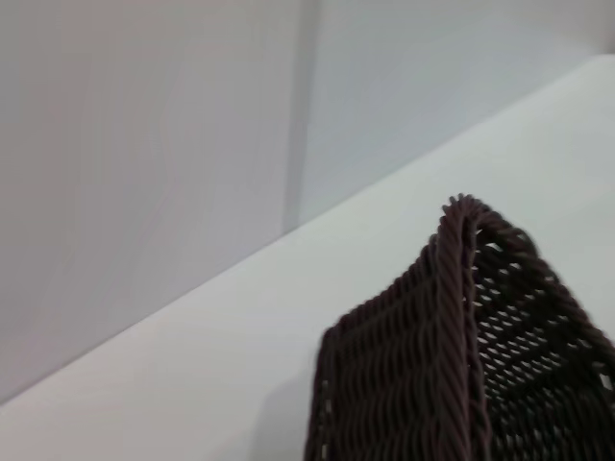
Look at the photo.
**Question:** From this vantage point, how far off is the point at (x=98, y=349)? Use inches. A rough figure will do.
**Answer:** 20 inches.

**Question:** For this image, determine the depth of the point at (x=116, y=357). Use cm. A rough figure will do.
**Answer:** 49 centimeters.

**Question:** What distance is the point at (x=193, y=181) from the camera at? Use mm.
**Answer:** 467 millimeters.

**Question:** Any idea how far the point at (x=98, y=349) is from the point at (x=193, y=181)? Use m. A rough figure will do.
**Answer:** 0.17 meters.

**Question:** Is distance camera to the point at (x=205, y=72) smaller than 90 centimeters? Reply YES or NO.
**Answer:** YES.

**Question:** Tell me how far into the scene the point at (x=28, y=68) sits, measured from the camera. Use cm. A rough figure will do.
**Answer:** 33 centimeters.

